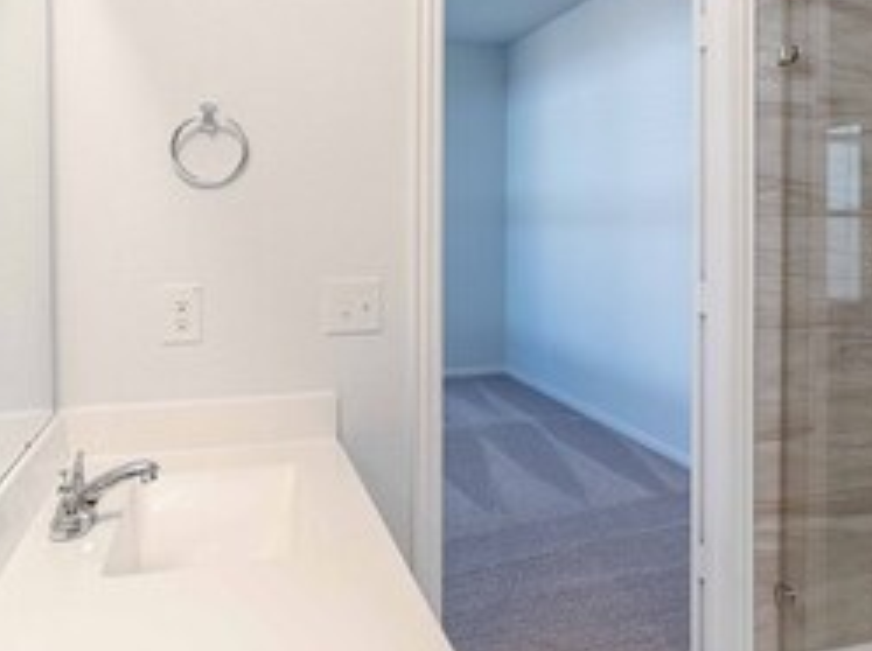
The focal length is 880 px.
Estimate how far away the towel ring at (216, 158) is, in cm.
181.8
